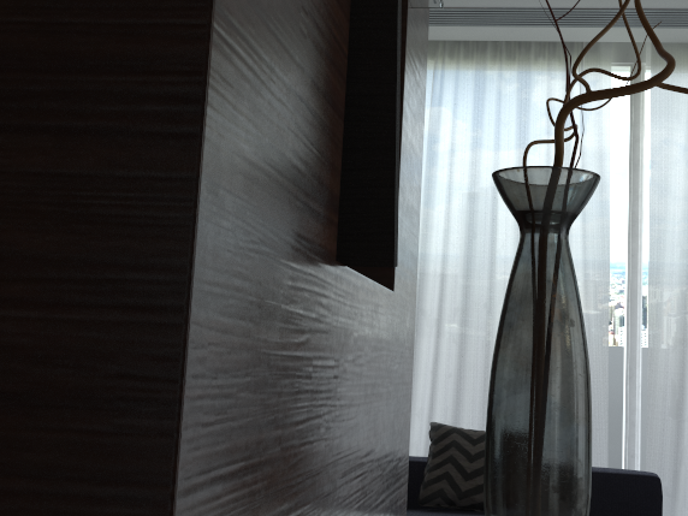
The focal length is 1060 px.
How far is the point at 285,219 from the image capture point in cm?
53

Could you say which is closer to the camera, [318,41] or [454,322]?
[318,41]

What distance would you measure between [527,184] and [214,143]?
13.4 ft

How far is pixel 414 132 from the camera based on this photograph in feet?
3.42

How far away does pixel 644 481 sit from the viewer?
445cm

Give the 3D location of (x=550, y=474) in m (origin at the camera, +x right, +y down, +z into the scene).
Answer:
(1.40, 1.46, 7.21)

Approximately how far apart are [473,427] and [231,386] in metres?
4.91

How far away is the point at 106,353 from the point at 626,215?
5.15 meters

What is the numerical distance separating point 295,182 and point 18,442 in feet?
0.67

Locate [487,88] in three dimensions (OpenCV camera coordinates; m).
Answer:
(0.74, -0.87, 5.41)

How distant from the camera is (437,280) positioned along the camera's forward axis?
5365 mm

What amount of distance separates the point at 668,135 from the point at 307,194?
192 inches

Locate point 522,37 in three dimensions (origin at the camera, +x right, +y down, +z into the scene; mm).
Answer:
(893, -1101, 5225)

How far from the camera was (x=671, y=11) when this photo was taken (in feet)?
15.3

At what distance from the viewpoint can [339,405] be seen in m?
0.70

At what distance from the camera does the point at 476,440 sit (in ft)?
14.9

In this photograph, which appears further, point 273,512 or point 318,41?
point 318,41

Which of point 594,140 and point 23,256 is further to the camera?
point 594,140

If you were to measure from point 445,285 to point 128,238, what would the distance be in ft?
16.3

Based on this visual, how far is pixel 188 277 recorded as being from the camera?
1.30 feet

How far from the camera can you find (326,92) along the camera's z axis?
617 millimetres

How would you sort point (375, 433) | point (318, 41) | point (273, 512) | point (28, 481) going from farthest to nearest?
point (375, 433) → point (318, 41) → point (273, 512) → point (28, 481)

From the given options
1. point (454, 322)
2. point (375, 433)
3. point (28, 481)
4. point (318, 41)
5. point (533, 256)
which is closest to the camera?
point (28, 481)
